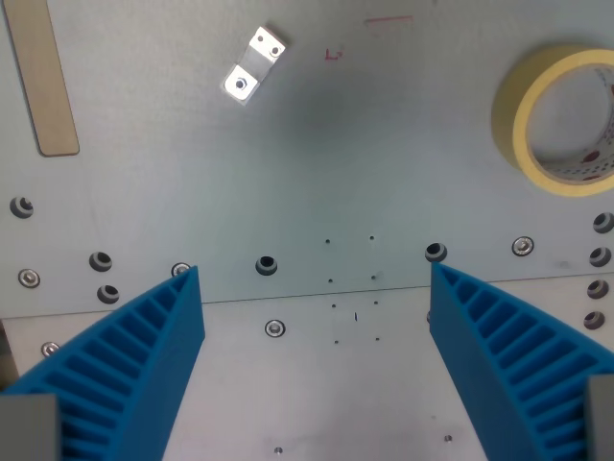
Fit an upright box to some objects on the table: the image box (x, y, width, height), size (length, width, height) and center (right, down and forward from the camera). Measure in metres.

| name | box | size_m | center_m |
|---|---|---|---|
| small white plastic bracket | [223, 27, 63, 78] | [0.051, 0.021, 0.029] | [-0.037, -0.117, 0.412] |

